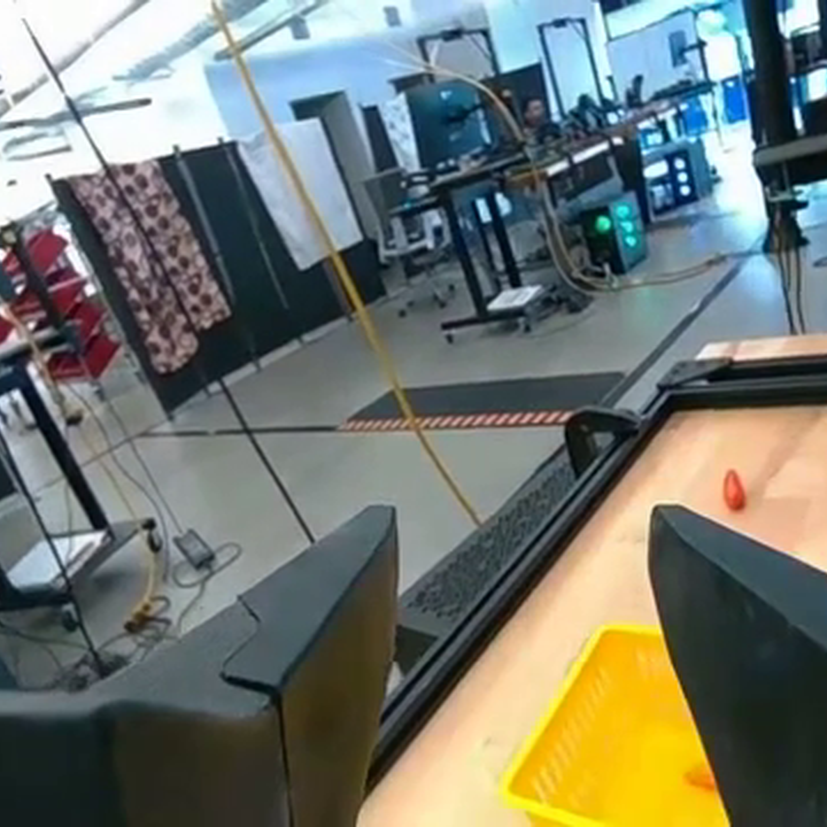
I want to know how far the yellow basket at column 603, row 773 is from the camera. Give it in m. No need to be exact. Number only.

0.34

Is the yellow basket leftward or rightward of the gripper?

right

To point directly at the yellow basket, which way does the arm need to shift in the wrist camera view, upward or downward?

down

